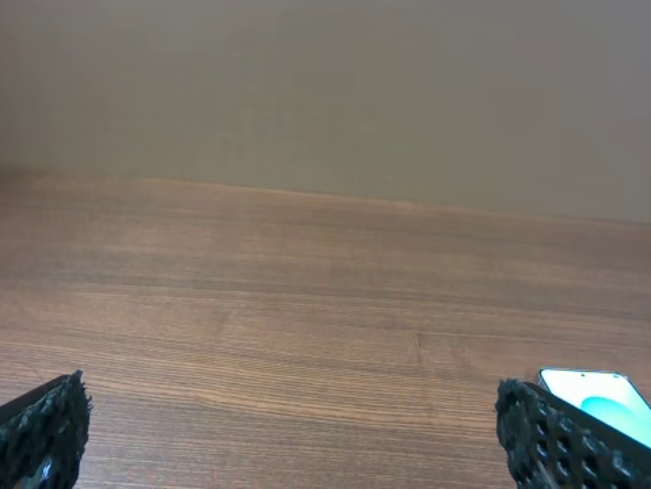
Give me the fingertip distance to the phone. Use centimeters. Just the number.
Answer: 33
